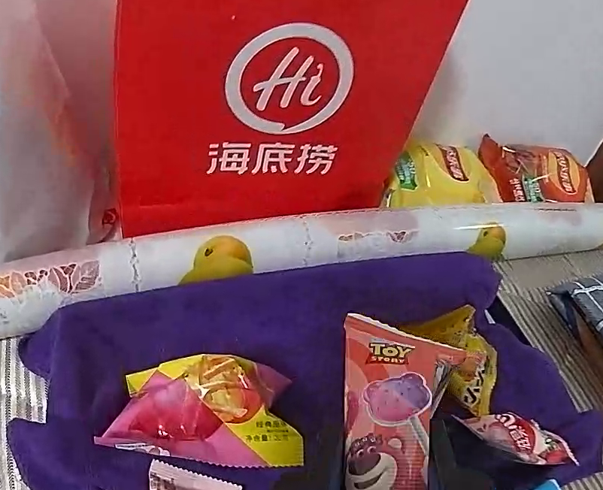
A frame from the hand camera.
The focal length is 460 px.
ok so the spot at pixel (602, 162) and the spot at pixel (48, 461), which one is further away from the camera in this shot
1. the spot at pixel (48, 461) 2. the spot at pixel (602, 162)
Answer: 2. the spot at pixel (602, 162)
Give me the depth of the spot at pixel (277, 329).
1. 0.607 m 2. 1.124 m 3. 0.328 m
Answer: 3. 0.328 m
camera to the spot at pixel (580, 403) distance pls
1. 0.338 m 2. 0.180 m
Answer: 1. 0.338 m
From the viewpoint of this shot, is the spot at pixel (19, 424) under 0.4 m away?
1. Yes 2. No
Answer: 1. Yes
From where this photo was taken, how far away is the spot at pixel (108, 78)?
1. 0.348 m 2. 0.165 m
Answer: 1. 0.348 m
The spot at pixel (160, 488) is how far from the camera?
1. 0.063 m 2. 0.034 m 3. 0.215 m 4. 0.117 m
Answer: 3. 0.215 m
